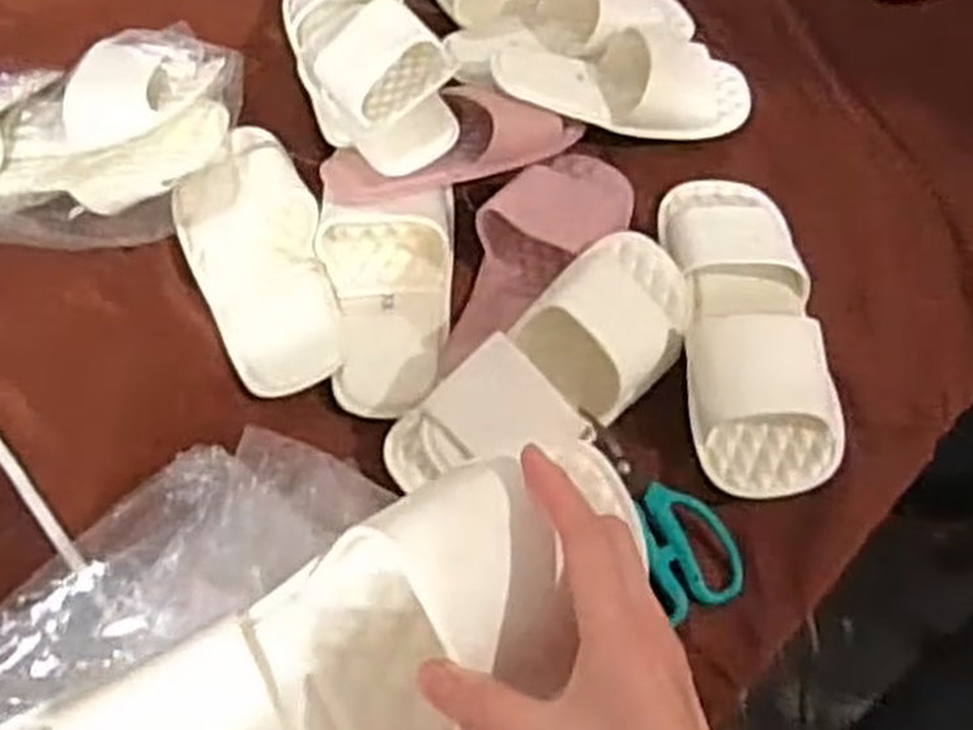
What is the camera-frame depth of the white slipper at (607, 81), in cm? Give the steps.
Edges: (489, 68), (751, 94)
Physical span across the view ≈ 23.0 cm
Span in the image = √((751 − 489)² + (94 − 68)²) = 263 px
Focal length ≈ 1010 px
Distance from the camera = focal length × physical span ÷ span in the image = 1010 × 23.0 ÷ 263 = 88.3 cm
